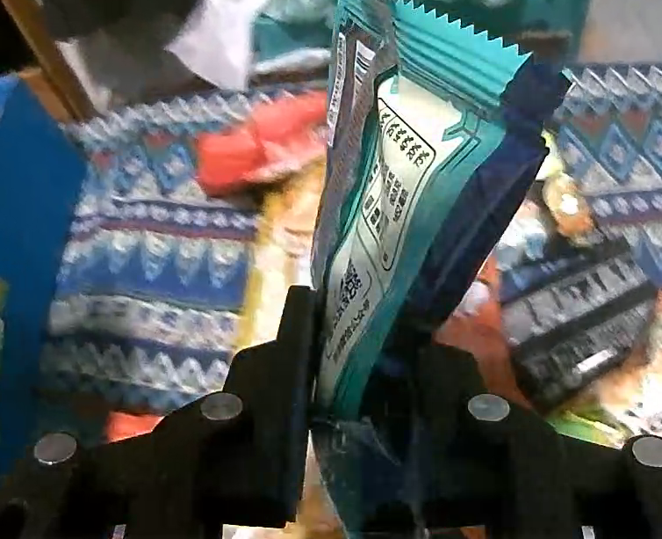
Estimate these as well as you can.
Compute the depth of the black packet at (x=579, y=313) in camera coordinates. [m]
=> By my estimate, the black packet at (x=579, y=313) is 0.267 meters from the camera.
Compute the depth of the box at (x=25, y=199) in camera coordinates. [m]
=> By my estimate, the box at (x=25, y=199) is 0.338 meters from the camera.
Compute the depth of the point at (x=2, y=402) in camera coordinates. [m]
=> By my estimate, the point at (x=2, y=402) is 0.293 meters from the camera.
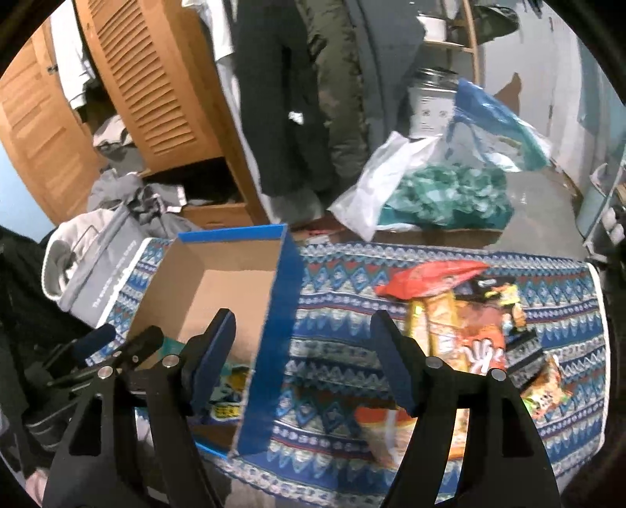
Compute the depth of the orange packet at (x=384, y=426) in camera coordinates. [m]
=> By my estimate, the orange packet at (x=384, y=426) is 0.185 meters from the camera.
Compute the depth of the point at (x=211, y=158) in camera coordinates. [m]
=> By my estimate, the point at (x=211, y=158) is 0.689 meters from the camera.
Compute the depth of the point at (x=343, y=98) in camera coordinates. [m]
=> By my estimate, the point at (x=343, y=98) is 0.392 meters from the camera.
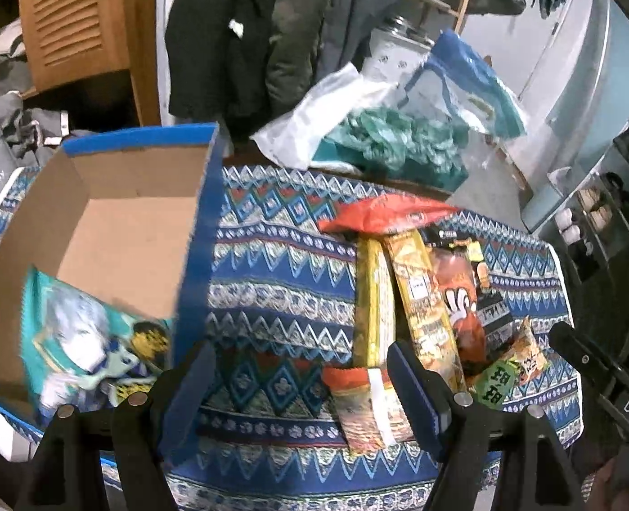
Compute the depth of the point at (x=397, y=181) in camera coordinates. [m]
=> By my estimate, the point at (x=397, y=181) is 0.516 meters from the camera.
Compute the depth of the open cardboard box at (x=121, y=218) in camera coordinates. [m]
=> By my estimate, the open cardboard box at (x=121, y=218) is 0.294 meters from the camera.
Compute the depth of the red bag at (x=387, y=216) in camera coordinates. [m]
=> By my estimate, the red bag at (x=387, y=216) is 0.284 meters from the camera.
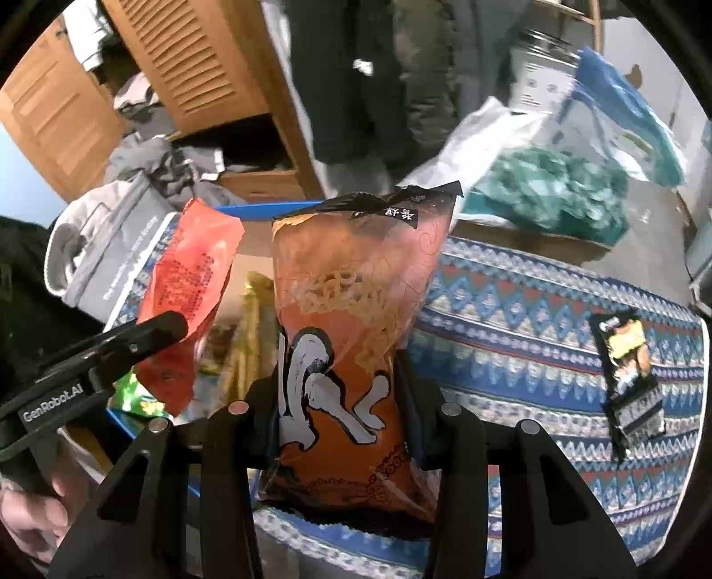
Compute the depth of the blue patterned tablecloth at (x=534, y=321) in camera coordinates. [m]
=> By my estimate, the blue patterned tablecloth at (x=534, y=321) is 0.262 meters from the camera.
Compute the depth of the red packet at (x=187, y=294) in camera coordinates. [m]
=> By my estimate, the red packet at (x=187, y=294) is 0.130 meters from the camera.
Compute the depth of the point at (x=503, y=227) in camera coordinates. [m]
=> By my estimate, the point at (x=503, y=227) is 0.386 meters from the camera.
